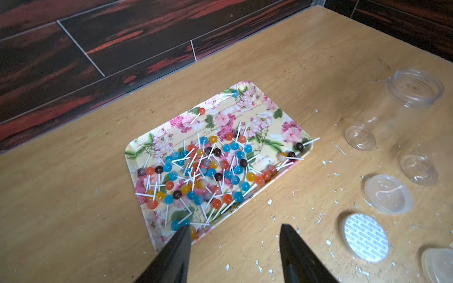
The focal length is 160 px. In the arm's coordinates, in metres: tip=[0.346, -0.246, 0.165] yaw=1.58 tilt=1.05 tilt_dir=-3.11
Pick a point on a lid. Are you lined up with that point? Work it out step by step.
Lid: pixel (364, 235)
Where the gripper would land if lowered vertically: (237, 246)
Offset right in the picture ≈ 0.170 m
Offset up in the picture ≈ 0.008 m
Picture right, in the arm's axes = (cos(yaw), sin(yaw)) = (cos(1.58), sin(1.58)) = (-0.009, 1.000)
Picture up, in the arm's axes = (-sin(yaw), cos(yaw)) = (-1.000, -0.009)
Move = offset right × picture right + offset up × picture up = 0.170 × (-0.009, 1.000) + 0.008 × (-1.000, -0.009) = (-0.010, 0.170) m
Target = tip + move = (0.346, -0.246) + (-0.010, 0.170) = (0.336, -0.076) m
Distance to move = √((-0.010)² + 0.170²) = 0.170 m
Lined up (within 0.02 m)? 0.170 ≥ 0.02, so no
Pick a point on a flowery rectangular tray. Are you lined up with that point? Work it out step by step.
Flowery rectangular tray: pixel (274, 133)
Where the gripper would land if lowered vertically: (237, 246)
Offset right in the picture ≈ 0.076 m
Offset up in the picture ≈ 0.171 m
Picture right, in the arm's axes = (cos(yaw), sin(yaw)) = (cos(1.58), sin(1.58)) = (-0.009, 1.000)
Picture up, in the arm's axes = (-sin(yaw), cos(yaw)) = (-1.000, -0.009)
Move = offset right × picture right + offset up × picture up = 0.076 × (-0.009, 1.000) + 0.171 × (-1.000, -0.009) = (-0.172, 0.074) m
Target = tip + move = (0.346, -0.246) + (-0.172, 0.074) = (0.174, -0.172) m
Distance to move = √((-0.172)² + 0.074²) = 0.187 m
Lined up (within 0.02 m)? 0.187 ≥ 0.02, so no
